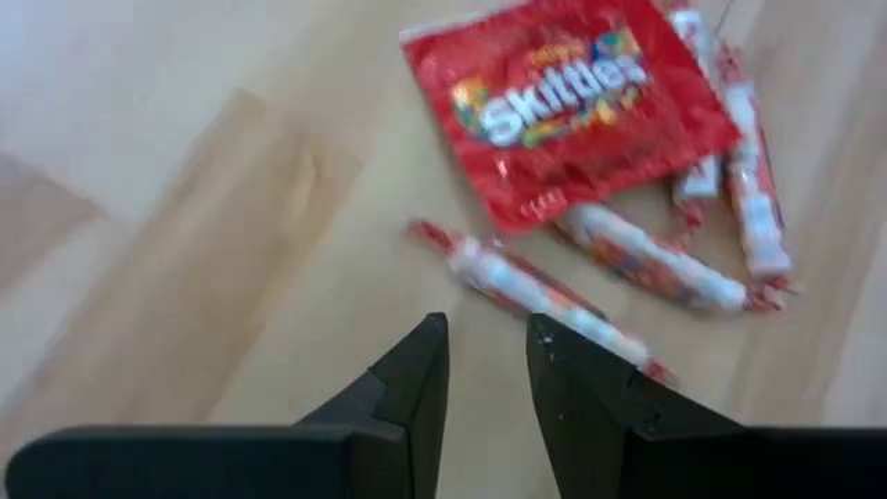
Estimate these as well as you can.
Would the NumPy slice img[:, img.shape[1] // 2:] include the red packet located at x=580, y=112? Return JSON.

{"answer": "yes"}

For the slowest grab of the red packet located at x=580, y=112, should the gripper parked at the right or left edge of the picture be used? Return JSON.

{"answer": "left"}

